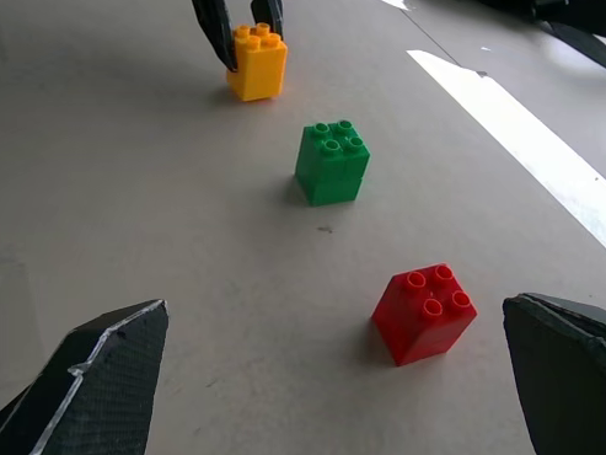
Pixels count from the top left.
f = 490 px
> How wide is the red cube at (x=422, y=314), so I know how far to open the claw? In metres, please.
Around 0.044 m.
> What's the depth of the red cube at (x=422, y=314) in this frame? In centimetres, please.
Around 20.3 cm.
